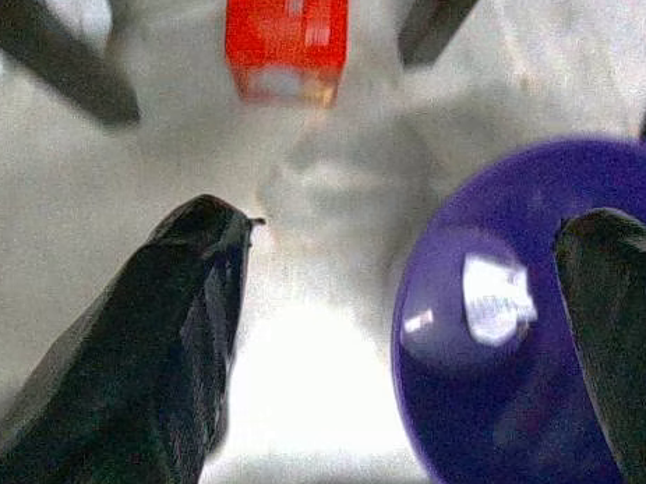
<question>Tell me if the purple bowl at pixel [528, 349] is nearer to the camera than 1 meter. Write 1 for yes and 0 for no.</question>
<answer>1</answer>
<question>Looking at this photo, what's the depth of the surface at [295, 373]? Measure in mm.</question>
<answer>roughly 623 millimeters</answer>
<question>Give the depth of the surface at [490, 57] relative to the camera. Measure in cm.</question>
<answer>roughly 62.7 centimeters</answer>
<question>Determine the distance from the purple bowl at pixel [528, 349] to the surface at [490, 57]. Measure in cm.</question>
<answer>roughly 32.8 centimeters</answer>
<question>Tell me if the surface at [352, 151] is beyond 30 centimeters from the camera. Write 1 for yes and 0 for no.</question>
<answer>1</answer>
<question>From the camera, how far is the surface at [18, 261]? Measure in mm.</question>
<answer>roughly 614 millimeters</answer>
